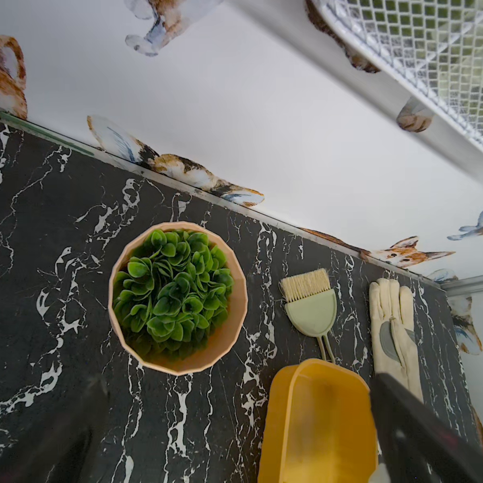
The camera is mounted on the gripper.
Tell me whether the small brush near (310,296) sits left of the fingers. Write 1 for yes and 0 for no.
0

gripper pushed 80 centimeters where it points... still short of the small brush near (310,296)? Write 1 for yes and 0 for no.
0

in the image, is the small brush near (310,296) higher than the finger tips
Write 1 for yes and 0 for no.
1

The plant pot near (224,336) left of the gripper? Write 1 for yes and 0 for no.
1

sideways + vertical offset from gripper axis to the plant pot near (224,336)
1.8 centimeters to the left and 12.3 centimeters down

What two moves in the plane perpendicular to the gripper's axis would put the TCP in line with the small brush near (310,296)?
12.3 centimeters to the right and 22.0 centimeters down

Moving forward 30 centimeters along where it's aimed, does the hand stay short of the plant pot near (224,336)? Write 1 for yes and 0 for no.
0

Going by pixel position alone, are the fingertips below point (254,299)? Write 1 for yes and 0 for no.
1

